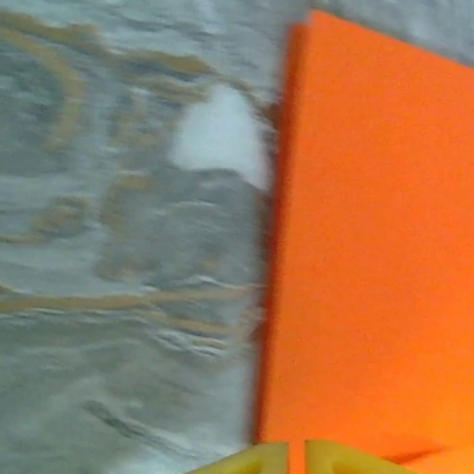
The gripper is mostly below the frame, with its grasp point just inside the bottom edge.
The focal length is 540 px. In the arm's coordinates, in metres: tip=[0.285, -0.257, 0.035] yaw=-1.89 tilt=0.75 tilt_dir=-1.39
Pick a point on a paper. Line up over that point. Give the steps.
Paper: at (404, 252)
Going straight down, the gripper lands at: (224, 428)
Error right in the image ≈ 0.050 m
Error up in the image ≈ 0.033 m
Image right, in the arm's axes = (cos(yaw), sin(yaw)) = (cos(-1.89), sin(-1.89)) = (-0.314, -0.949)
Image up, in the arm's axes = (-sin(yaw), cos(yaw)) = (0.949, -0.314)
Move = error right * image right + error up * image up = 0.050 * (-0.314, -0.949) + 0.033 * (0.949, -0.314) = (0.016, -0.058) m
Target = tip + move = (0.285, -0.257) + (0.016, -0.058) = (0.301, -0.315) m
Length of the move = sqrt(0.016^2 + (-0.058)^2) = 0.060 m
Lined up before the move (within 0.02 m)? 0.060 >= 0.02, so no
